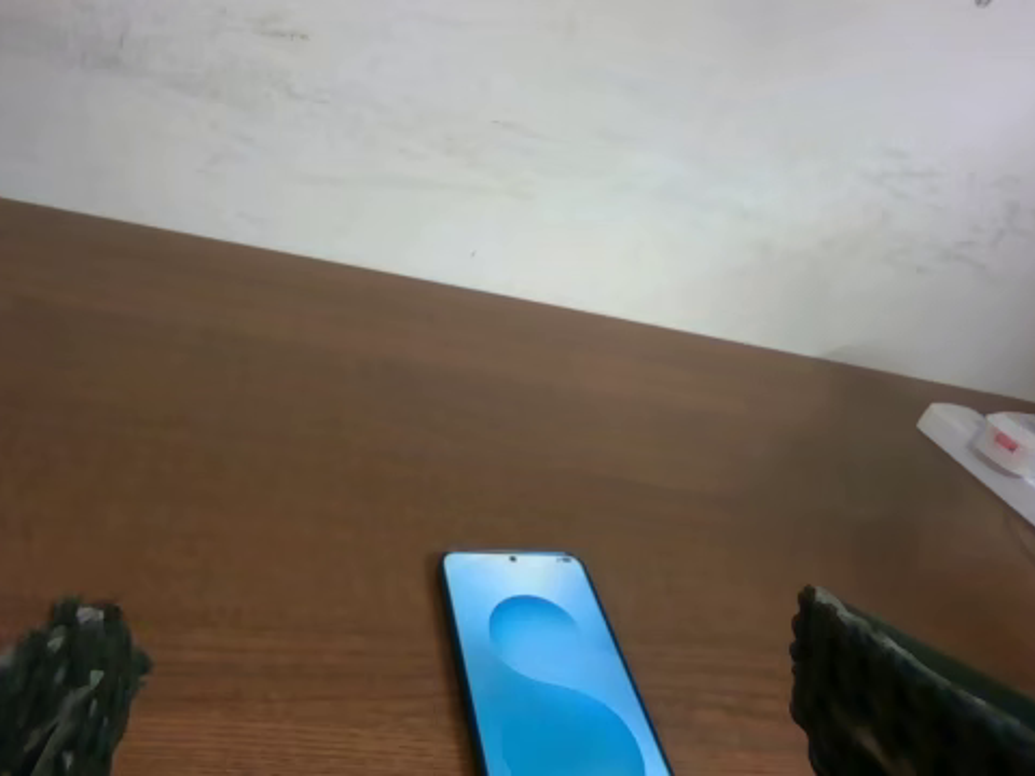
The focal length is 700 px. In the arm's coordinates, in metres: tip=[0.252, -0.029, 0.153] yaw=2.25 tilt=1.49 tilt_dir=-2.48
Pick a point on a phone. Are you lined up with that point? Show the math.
Phone: pixel (557, 710)
Going straight down, the gripper lands: below the image
Error right in the image ≈ 0.080 m
Error up in the image ≈ 0.112 m
Image right, in the arm's axes = (cos(yaw), sin(yaw)) = (cos(2.25), sin(2.25)) = (-0.628, 0.778)
Image up, in the arm's axes = (-sin(yaw), cos(yaw)) = (-0.778, -0.628)
Move = error right · image right + error up · image up = 0.080 · (-0.628, 0.778) + 0.112 · (-0.778, -0.628) = (-0.137, -0.008) m
Goal = tip + move = (0.252, -0.029) + (-0.137, -0.008) = (0.115, -0.037) m
Length of the move = √((-0.137)² + (-0.008)²) = 0.137 m
Lined up (within 0.02 m)? 0.137 ≥ 0.02, so no
